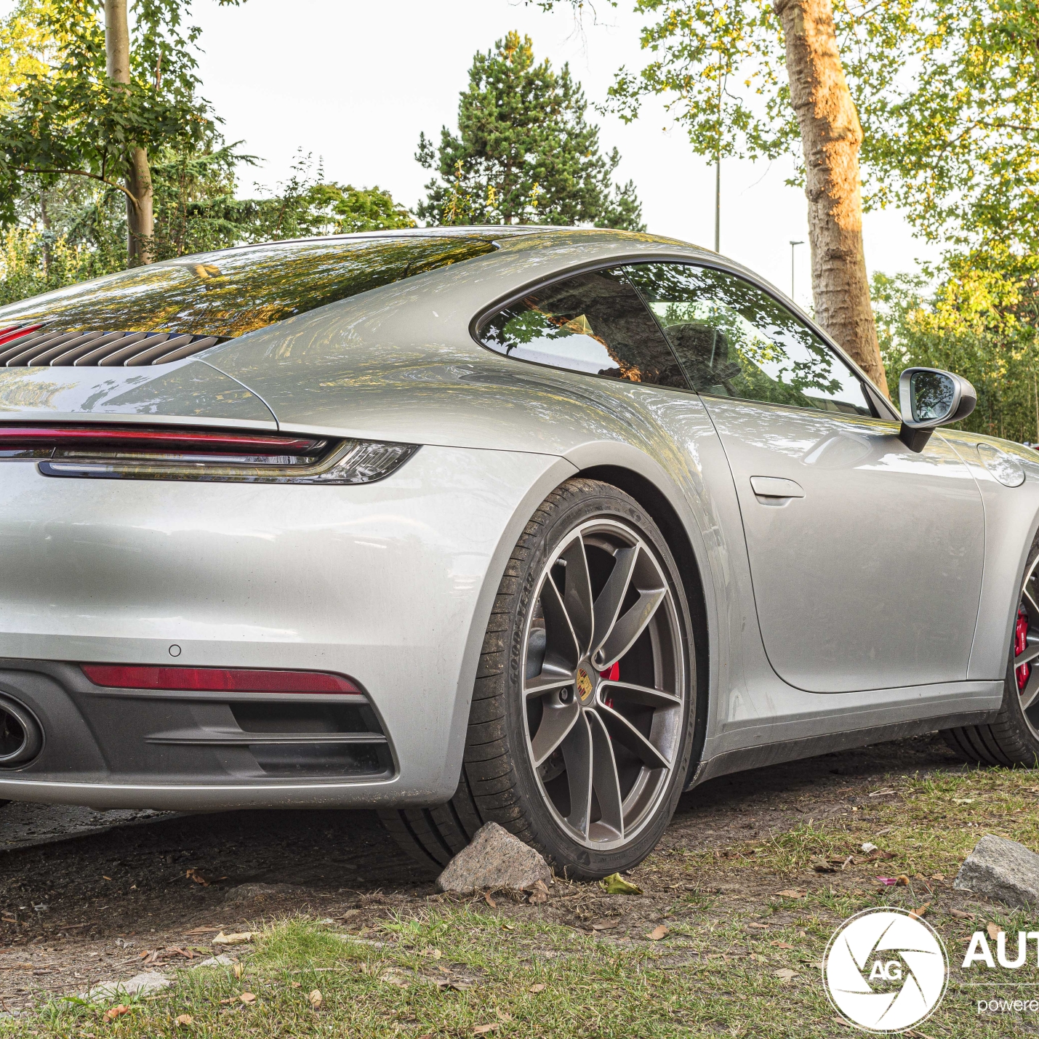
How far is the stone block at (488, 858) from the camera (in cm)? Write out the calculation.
Edge pixels: (437, 878), (553, 870)
Real span ≈ 22.5 cm
Span in the image = sqrt((553 - 437)^2 + (878 - 870)^2) = 116 px
Focal length ≈ 1460 px
Depth = focal length * real span / span in the image = 1460 * 22.5 / 116 = 283.2 cm
